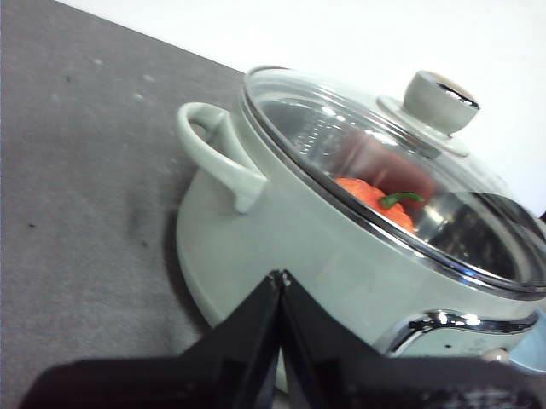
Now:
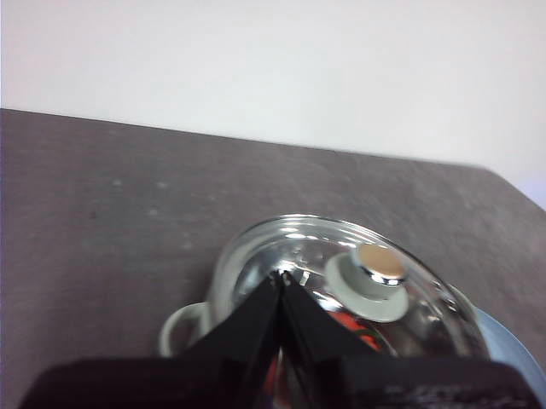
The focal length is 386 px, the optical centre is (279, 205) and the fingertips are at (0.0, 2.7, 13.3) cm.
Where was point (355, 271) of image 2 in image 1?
[427, 87]
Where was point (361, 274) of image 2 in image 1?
[435, 89]
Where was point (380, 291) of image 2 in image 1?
[455, 112]
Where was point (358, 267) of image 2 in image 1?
[432, 83]
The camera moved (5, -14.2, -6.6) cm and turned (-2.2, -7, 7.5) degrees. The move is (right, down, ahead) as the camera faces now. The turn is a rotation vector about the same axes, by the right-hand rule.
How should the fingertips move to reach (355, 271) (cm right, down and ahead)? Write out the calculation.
Match in image 1: (427, 87)
Lens distortion: small
Without the rotation = (427, 87) rotated by (2.2, 7, -7.5) degrees = (467, 41)
Disparity in y = 41 − 271 = -230 px
Pixels from centre = 41 − 205 = -164 px
Depth = (focal length × move down − pixels from centre × move ahead) ÷ disparity = (386 × (-14.2) − (-164) × (-6.6)) ÷ (-230) = (-5481.2 − 1082.4) ÷ (-230) = -6563.6 ÷ (-230) = 28.5 cm
Right of the camera = (x − centre x) × depth ÷ focal length = (355 − 279) × 28.5 ÷ 386 = 5.6 cm
Down from the camera = (y − centre y) × depth ÷ focal length = (271 − 205) × 28.5 ÷ 386 = 4.9 cm
Offset = (right, down, depth) − fingertips = (5.6, 4.9, 28.5) − (0.0, 2.7, 13.3) = (5.6, 2.2, 15.2) cm
Would the fingertips close on that exact spot? no
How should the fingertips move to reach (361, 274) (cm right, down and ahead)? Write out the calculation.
Match in image 1: (435, 89)
Lens distortion: small
Without the rotation = (435, 89) rotated by (2.2, 7, -7.5) degrees = (476, 41)
Disparity in y = 41 − 274 = -233 px
Pixels from centre = 41 − 205 = -164 px
Depth = (focal length × move down − pixels from centre × move ahead) ÷ disparity = (386 × (-14.2) − (-164) × (-6.6)) ÷ (-233) = (-5481.2 − 1082.4) ÷ (-233) = -6563.6 ÷ (-233) = 28.2 cm
Right of the camera = (x − centre x) × depth ÷ focal length = (361 − 279) × 28.2 ÷ 386 = 6.0 cm
Down from the camera = (y − centre y) × depth ÷ focal length = (274 − 205) × 28.2 ÷ 386 = 5.0 cm
Offset = (right, down, depth) − fingertips = (6.0, 5.0, 28.2) − (0.0, 2.7, 13.3) = (6.0, 2.3, 14.9) cm
Would the fingertips close on that exact spot? no
